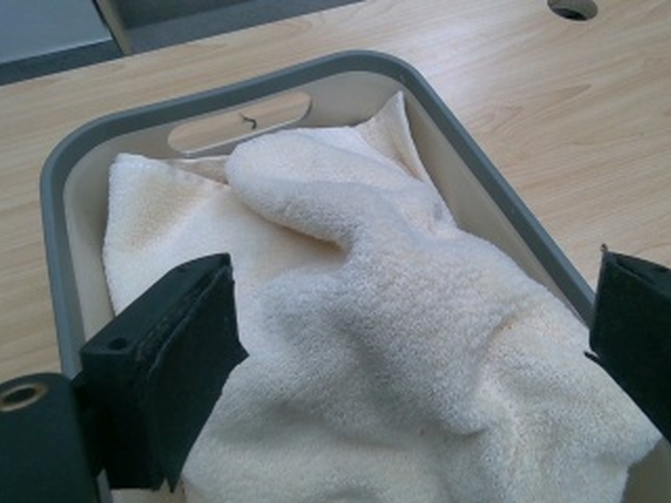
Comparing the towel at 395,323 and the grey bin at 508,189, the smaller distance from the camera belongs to the towel.
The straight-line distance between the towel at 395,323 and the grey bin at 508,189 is 11 cm.
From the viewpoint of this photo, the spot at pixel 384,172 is 21 cm away.
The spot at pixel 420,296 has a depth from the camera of 14 cm.
